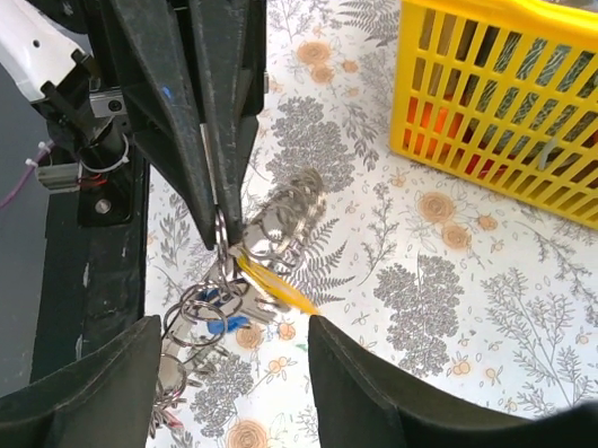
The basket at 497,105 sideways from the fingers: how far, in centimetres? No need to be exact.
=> 23 cm to the right
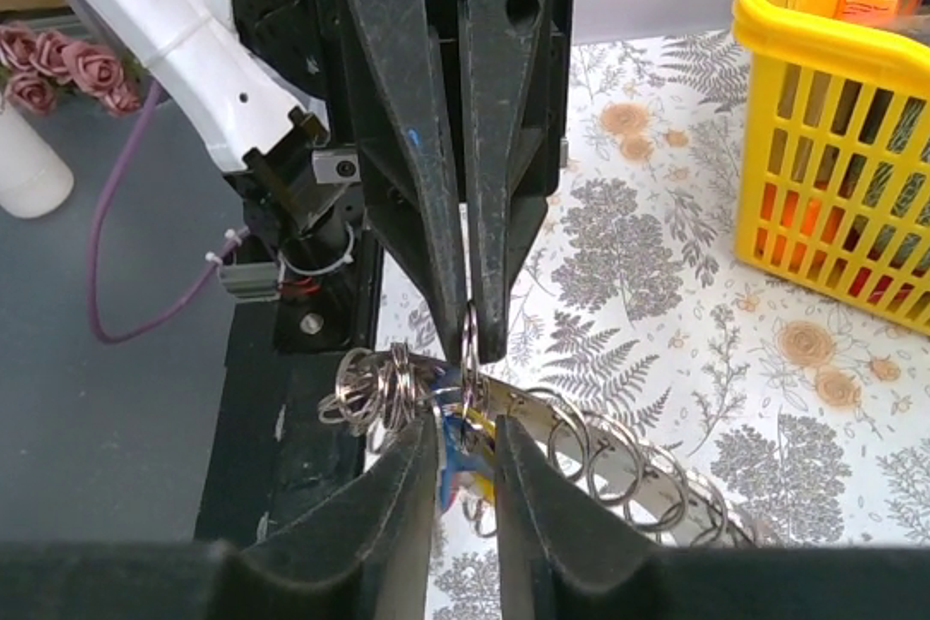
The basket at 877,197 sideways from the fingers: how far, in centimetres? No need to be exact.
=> 25 cm to the right
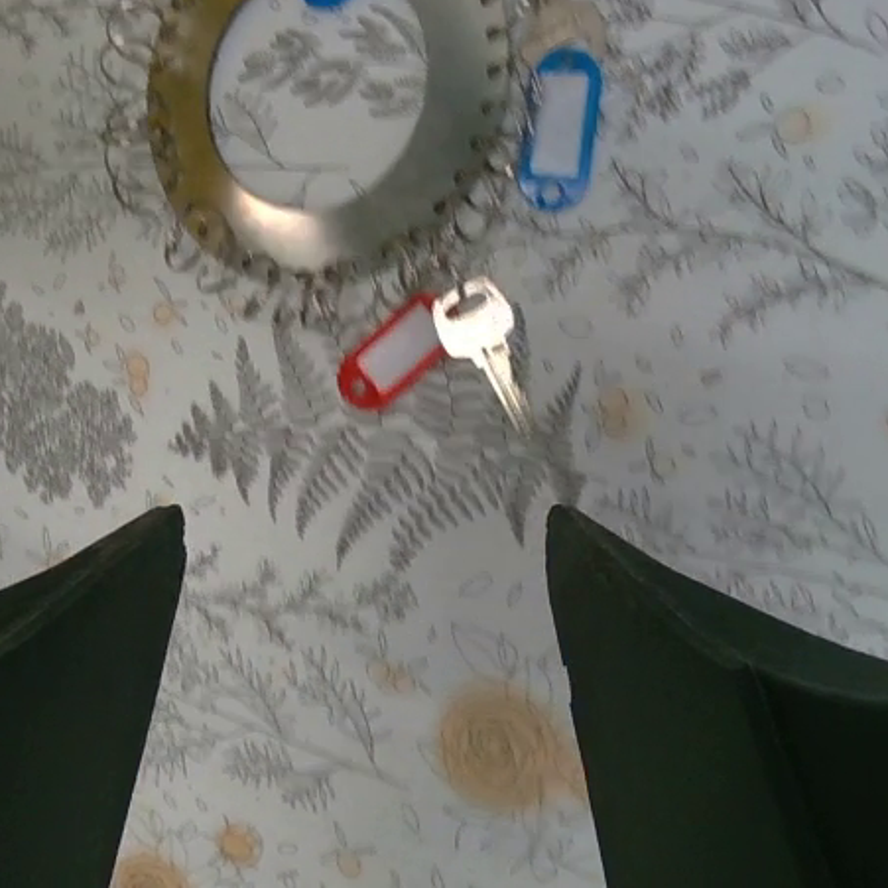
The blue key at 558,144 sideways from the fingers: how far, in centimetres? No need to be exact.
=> 6 cm to the right
